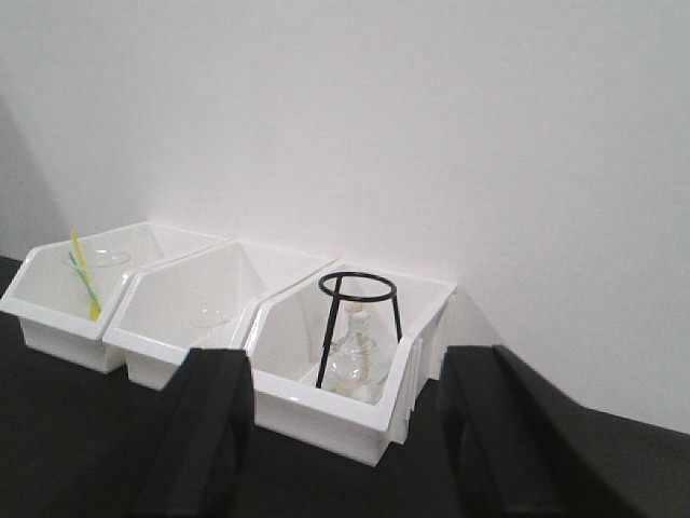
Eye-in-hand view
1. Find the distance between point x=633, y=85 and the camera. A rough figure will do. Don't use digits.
fifty-two centimetres
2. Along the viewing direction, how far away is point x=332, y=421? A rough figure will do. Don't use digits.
forty-seven centimetres
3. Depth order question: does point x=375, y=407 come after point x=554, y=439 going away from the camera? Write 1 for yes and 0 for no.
1
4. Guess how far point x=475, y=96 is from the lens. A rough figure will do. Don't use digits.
fifty-eight centimetres
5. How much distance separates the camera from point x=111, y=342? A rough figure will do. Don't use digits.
fifty-five centimetres
